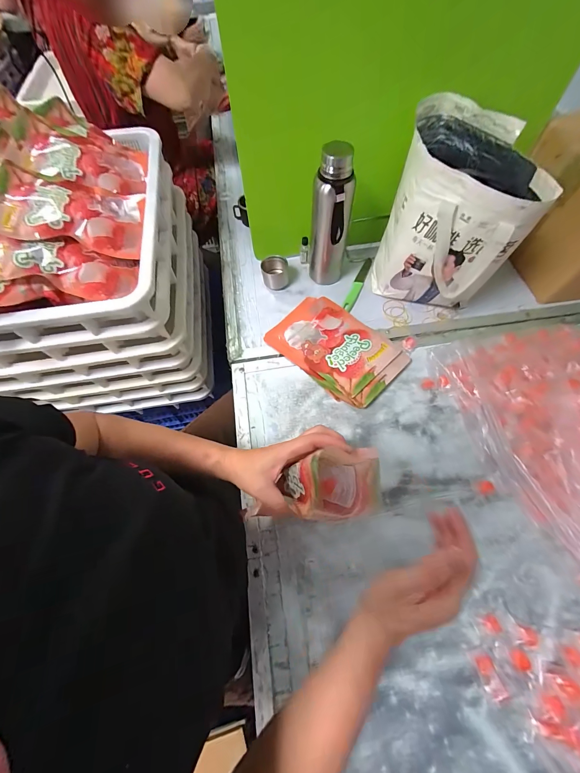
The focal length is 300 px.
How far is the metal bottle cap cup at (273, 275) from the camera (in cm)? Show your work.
Endpoints: (274, 255), (274, 291)
Physical span ≈ 8.4 cm
Span in pixels = 291 − 255 = 36 px
Depth = focal length × physical span ÷ span in pixels = 300 × 8.4 ÷ 36 = 70.0 cm
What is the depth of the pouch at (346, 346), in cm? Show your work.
Endpoints: (292, 311), (386, 387)
Physical span ≈ 25.3 cm
Span in pixels = √((386 − 292)² + (387 − 311)²) = 121 px
Depth = focal length × physical span ÷ span in pixels = 300 × 25.3 ÷ 121 = 62.7 cm
